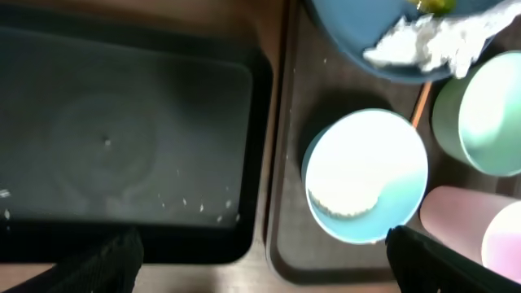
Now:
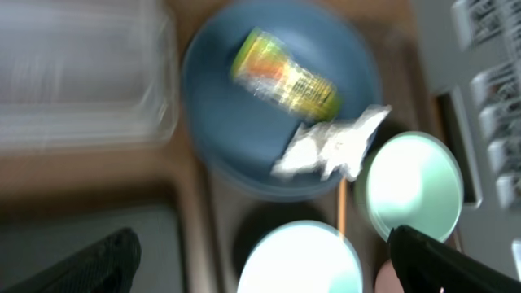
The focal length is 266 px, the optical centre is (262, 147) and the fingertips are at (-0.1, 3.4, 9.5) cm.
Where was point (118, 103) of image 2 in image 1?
out of view
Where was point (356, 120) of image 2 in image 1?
[485, 11]
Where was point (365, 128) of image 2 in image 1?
[503, 15]
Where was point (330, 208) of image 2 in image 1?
[409, 108]
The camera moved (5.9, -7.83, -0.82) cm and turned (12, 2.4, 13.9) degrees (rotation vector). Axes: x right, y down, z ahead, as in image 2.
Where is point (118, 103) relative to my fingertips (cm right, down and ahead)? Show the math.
Match in image 1: out of view, so can't triangulate
Estimated depth ≈ 26.1 cm
Right of the camera ≈ -14.3 cm
Down from the camera ≈ -4.3 cm
Offset = (right, down, depth) − fingertips = (-14.3, -4.3, 26.1) − (-0.1, 3.4, 9.5) = (-14.2, -7.7, 16.6) cm
Between the fingers? no
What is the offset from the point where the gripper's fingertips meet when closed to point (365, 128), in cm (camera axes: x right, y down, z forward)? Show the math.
Match in image 1: (503, 15)
Lens distortion: small
With the camera's turn undone = (503, 15) rotated by (-12, -2.4, -13.9) degrees = (436, 37)
Parallax in y = 37 − 128 = -91 px
Pixels from centre = 37 − 147 = -110 px
Depth = (focal length × move down − pixels from centre × move ahead) ÷ parallax = (266 × (-7.83) − (-110) × (-0.82)) ÷ (-91) = (-2082.78 − 90.2) ÷ (-91) = -2172.98 ÷ (-91) = 23.9 cm
Right of the camera = (x − centre x) × depth ÷ focal length = (365 − 262) × 23.9 ÷ 266 = 9.3 cm
Down from the camera = (y − centre y) × depth ÷ focal length = (128 − 147) × 23.9 ÷ 266 = -1.7 cm
Offset = (right, down, depth) − fingertips = (9.3, -1.7, 23.9) − (-0.1, 3.4, 9.5) = (9.4, -5.1, 14.4) cm
Between the fingers? no
